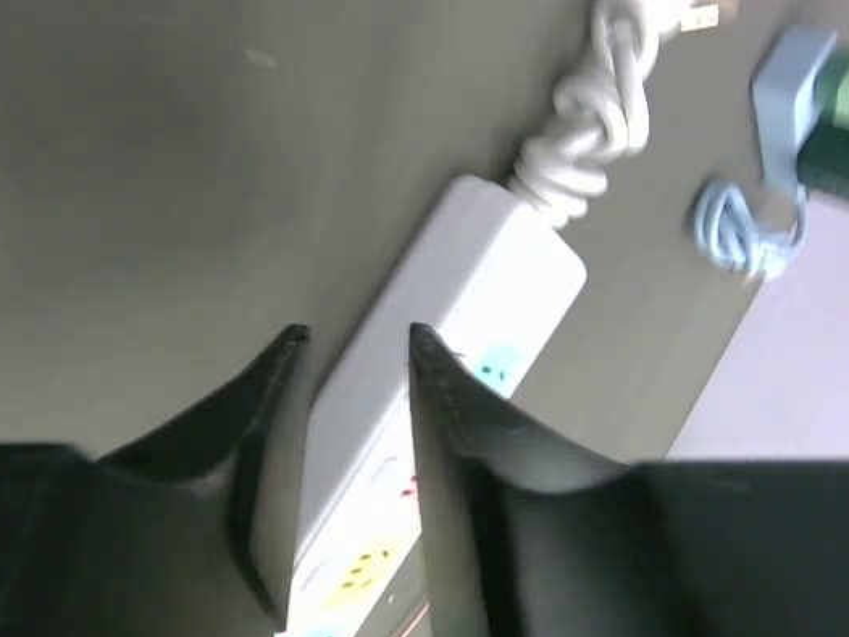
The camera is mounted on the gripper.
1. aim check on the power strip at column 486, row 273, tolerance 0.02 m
No
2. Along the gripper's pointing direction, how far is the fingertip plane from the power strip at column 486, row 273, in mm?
43 mm
